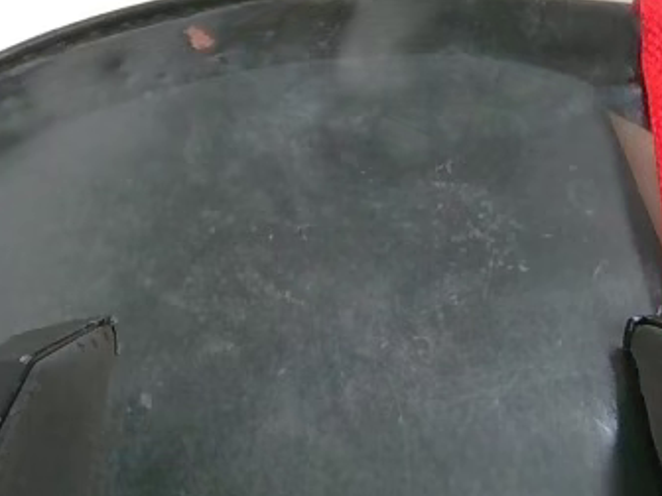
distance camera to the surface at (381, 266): 12.3 cm
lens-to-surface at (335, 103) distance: 14.7 cm
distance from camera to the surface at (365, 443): 10.5 cm
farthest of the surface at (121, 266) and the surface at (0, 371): The surface at (121, 266)
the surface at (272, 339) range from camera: 11.6 cm
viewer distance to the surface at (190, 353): 11.5 cm
